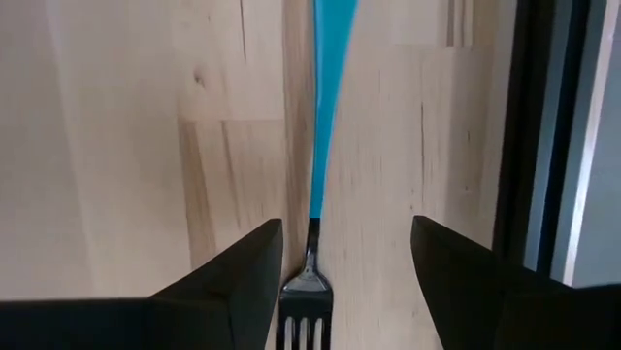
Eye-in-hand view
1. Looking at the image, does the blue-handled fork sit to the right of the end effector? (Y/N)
N
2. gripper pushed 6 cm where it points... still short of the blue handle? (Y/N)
N
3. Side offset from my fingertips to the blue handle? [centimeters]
0.6 cm left
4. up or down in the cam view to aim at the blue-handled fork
Down
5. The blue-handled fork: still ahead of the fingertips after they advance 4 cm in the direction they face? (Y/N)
N
